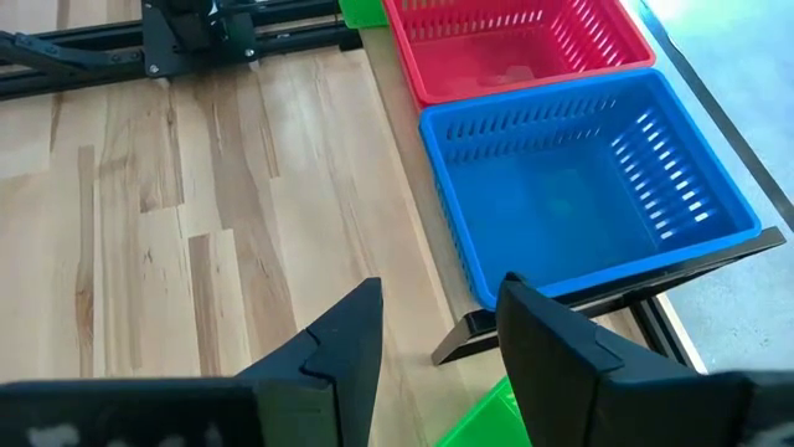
Okay so which is closer to the fingers, the green basket at (491, 424) or the blue basket at (591, 196)? Answer in a sentence.

That's the green basket.

